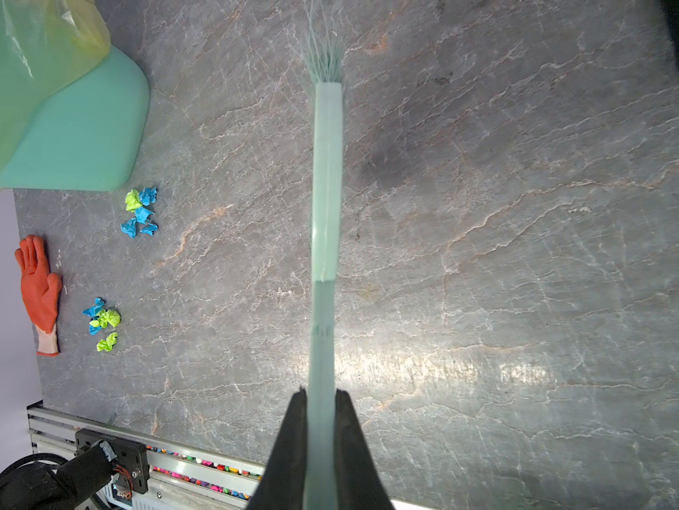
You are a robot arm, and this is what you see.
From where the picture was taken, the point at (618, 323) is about 9in away.
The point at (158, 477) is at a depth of 17in.
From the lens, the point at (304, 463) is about 3in away.
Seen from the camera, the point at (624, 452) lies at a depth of 9in.
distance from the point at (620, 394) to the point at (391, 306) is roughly 7in
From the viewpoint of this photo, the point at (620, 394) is 9in away.
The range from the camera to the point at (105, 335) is 18in.
